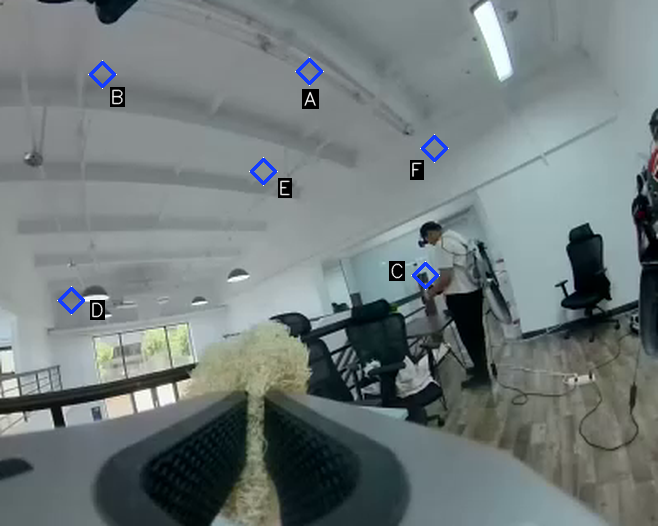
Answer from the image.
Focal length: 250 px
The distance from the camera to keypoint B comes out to 1.31 meters.
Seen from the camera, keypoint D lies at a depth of 3.97 meters.
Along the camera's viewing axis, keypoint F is 3.67 meters out.
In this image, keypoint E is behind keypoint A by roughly 2.04 meters.
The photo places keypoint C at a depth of 4.05 meters.
